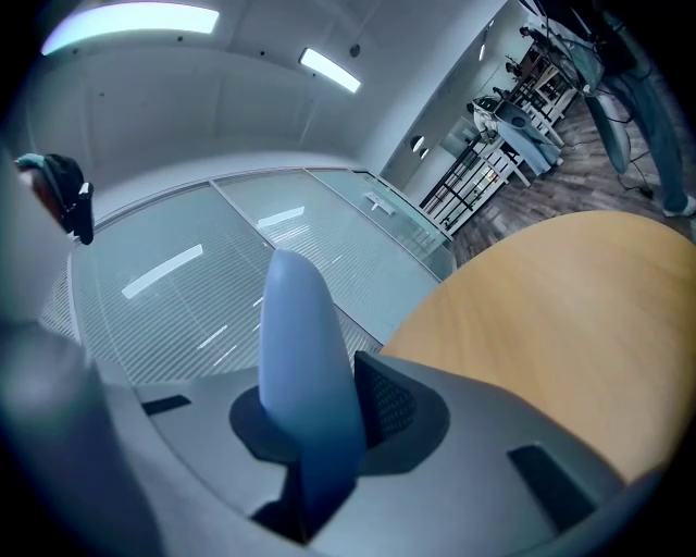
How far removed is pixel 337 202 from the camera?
159.6cm

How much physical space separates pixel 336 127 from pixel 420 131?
262.5 cm

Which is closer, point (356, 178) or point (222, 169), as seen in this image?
point (222, 169)

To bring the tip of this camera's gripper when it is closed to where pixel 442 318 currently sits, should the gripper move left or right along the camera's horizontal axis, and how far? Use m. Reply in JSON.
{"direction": "right", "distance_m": 0.332}

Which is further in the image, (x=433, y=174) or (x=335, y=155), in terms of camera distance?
(x=433, y=174)

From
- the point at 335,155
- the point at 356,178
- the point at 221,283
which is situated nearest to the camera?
the point at 221,283

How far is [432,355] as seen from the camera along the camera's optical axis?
41.5 centimetres

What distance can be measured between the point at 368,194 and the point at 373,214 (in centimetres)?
54.3

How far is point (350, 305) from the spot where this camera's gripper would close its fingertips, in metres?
0.828

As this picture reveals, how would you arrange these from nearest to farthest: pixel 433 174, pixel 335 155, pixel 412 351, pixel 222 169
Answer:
pixel 412 351, pixel 222 169, pixel 335 155, pixel 433 174

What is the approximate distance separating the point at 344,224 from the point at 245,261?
0.880 meters

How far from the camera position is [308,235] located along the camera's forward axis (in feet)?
3.640

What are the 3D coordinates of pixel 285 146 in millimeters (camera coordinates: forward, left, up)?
(2069, 939, 1941)

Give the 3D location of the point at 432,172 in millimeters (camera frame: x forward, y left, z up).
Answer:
(6137, -3773, 4448)

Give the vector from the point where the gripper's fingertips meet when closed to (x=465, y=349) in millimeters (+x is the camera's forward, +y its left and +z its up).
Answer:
(215, -291, -130)

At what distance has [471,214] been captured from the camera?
274.8cm

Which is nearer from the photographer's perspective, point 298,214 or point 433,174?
point 298,214

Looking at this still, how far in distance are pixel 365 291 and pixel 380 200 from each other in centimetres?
166.2

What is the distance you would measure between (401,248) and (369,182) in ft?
5.875

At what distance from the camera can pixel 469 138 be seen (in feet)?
15.263

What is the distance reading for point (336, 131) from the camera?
3.032 metres

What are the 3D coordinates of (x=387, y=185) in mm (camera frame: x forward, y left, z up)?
(3194, -864, 1853)

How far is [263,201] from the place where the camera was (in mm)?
1106

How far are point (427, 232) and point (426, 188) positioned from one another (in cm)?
574.0

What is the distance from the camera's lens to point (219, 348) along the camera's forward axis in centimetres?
51.3

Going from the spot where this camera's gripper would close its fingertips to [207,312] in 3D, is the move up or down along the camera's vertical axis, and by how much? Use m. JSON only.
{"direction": "down", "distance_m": 0.114}

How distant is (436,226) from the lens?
10.237ft
